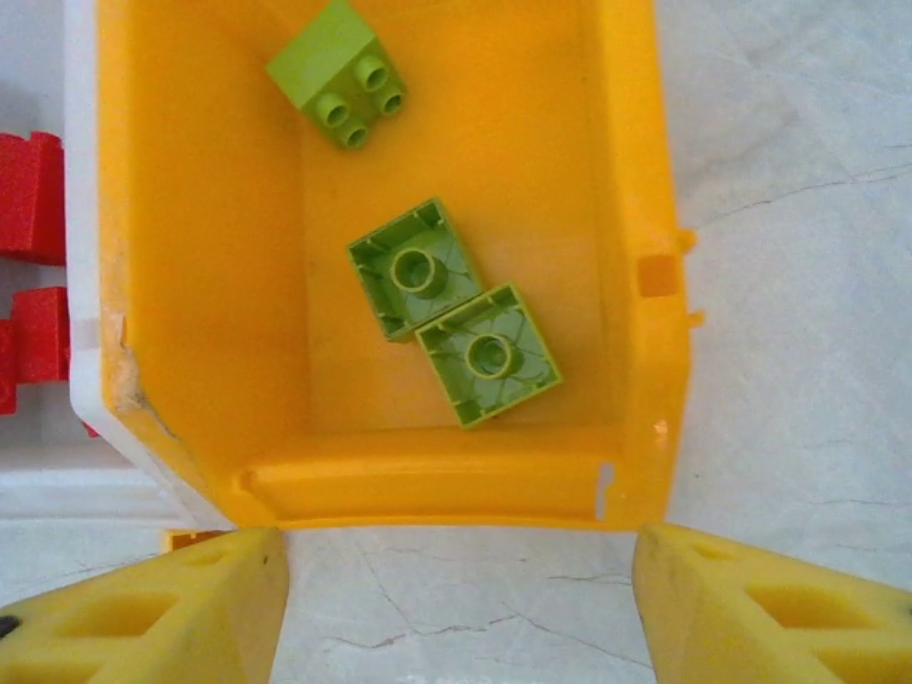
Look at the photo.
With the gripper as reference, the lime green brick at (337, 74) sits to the left.
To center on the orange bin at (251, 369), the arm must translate left.
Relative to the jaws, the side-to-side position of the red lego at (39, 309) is 14.0 centimetres to the left.
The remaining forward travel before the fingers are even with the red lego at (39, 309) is 10.3 centimetres.
